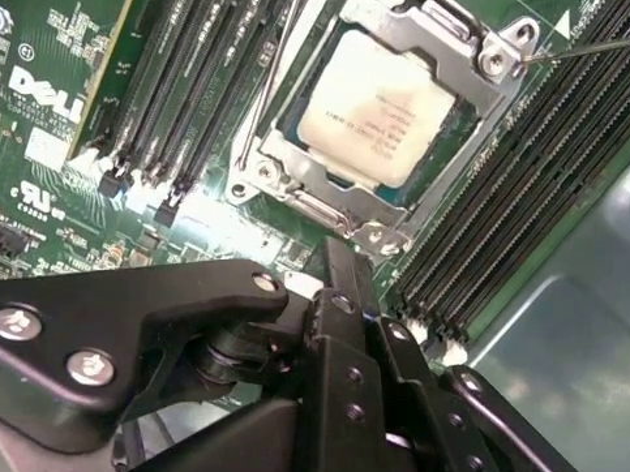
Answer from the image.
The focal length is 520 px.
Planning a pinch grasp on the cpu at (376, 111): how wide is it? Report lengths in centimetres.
4.4
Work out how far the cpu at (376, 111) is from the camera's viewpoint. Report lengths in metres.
0.172
